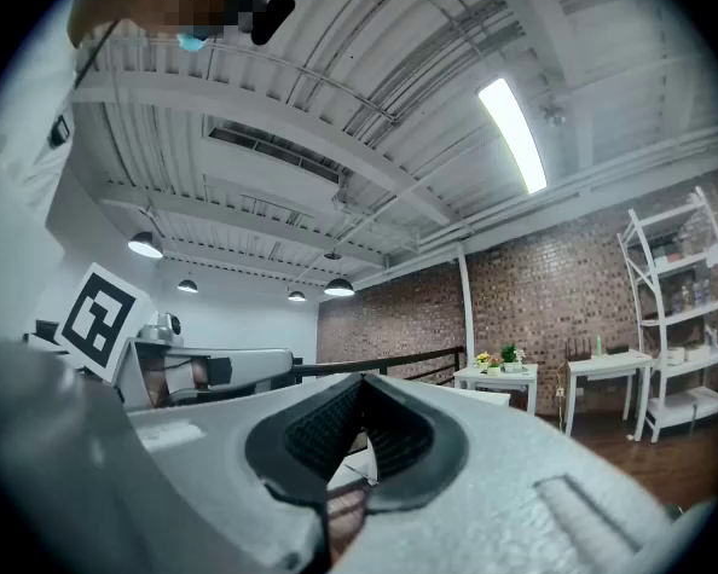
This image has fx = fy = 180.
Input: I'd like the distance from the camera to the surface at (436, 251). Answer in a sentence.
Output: Measured from the camera, the surface at (436, 251) is 2.87 m away.
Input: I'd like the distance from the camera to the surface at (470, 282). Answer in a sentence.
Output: Measured from the camera, the surface at (470, 282) is 2.47 m away.
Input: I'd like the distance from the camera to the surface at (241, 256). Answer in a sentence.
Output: Measured from the camera, the surface at (241, 256) is 3.93 m away.
